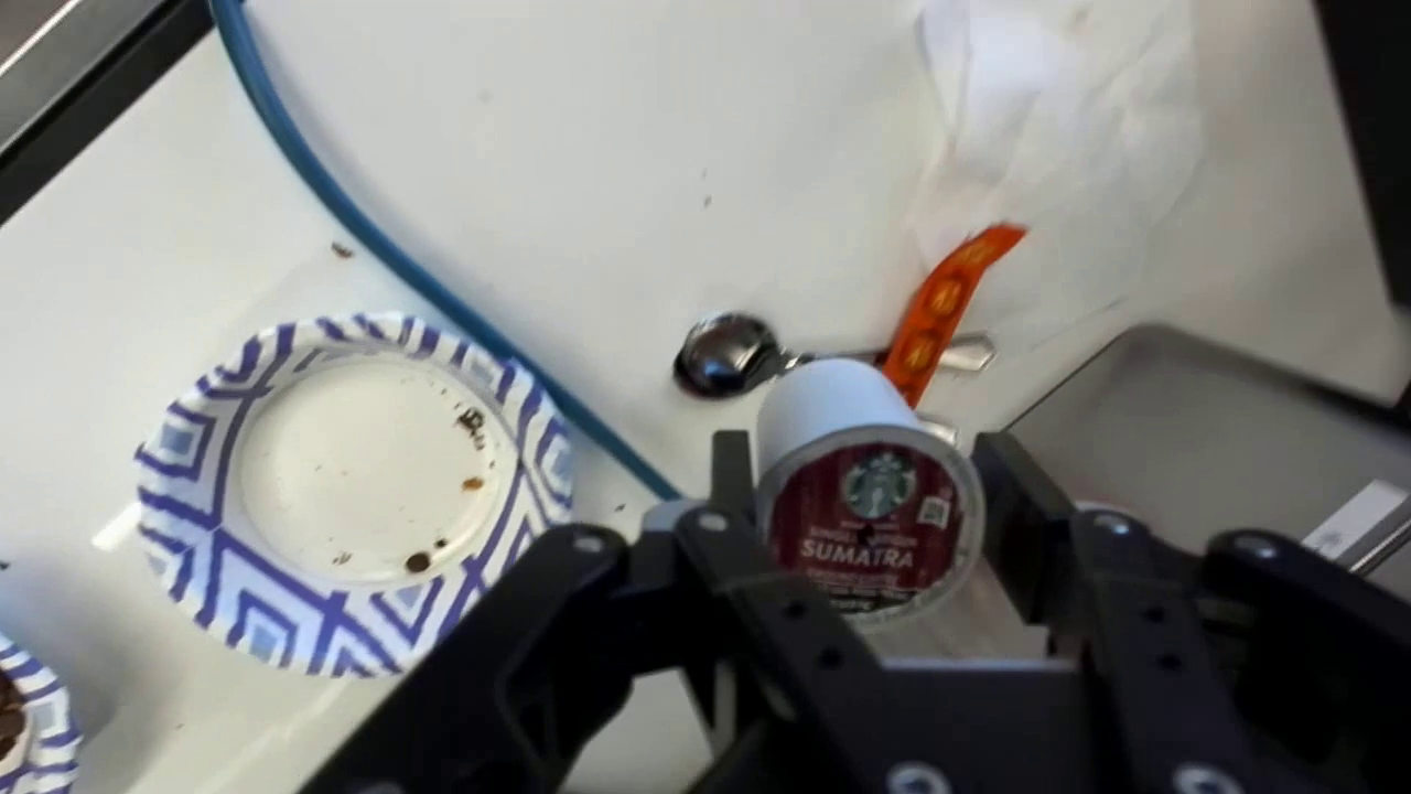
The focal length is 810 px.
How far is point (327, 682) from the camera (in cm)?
36.3
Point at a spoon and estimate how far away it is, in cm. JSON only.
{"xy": [728, 351], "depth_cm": 33.9}
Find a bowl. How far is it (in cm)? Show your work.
Location: (354, 474)
Endpoints: (197, 624), (486, 351)
Apparent span = sqrt((486 - 197)**2 + (624 - 351)**2) = 398 px
Physical span ~ 14.7 cm
Distance from the camera = focal length * physical span / apparent span = 810 * 14.7 / 398 = 29.9 cm
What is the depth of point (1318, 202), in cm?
43.2
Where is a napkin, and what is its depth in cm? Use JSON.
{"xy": [1058, 154], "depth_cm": 37.1}
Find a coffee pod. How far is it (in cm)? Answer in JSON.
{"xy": [860, 496], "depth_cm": 15.8}
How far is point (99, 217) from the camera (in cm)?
27.4
